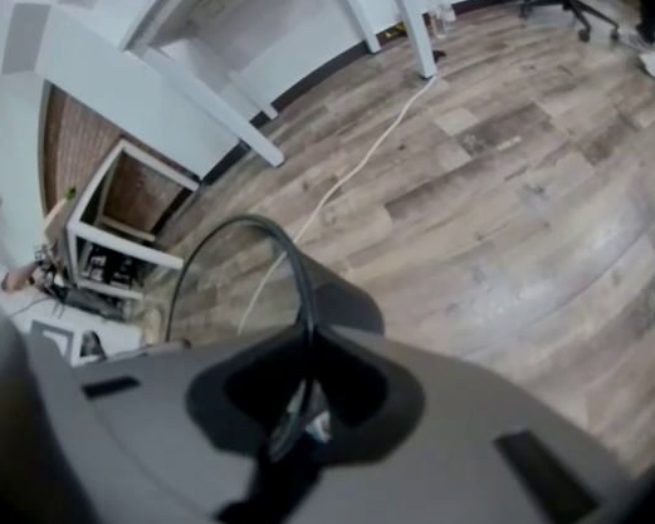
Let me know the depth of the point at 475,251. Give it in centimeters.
35.7 cm
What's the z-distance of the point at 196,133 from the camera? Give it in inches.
30.8 in
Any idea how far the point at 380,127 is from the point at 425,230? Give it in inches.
16.5 in
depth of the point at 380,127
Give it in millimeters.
551 mm
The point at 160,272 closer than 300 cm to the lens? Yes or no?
yes
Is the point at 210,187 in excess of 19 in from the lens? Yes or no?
yes
